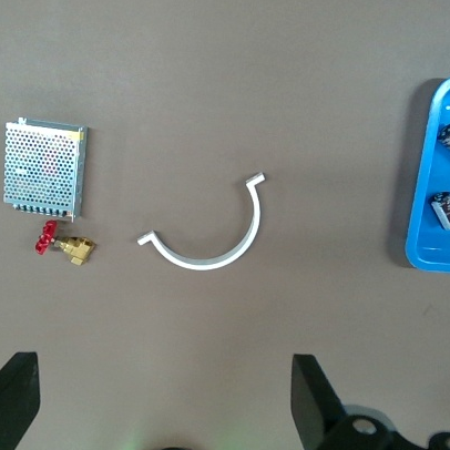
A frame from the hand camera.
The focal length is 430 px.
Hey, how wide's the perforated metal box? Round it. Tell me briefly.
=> Roughly 10cm.
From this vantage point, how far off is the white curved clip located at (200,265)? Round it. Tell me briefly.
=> Roughly 62cm.
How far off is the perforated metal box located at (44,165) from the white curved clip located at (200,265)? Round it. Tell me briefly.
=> roughly 25cm
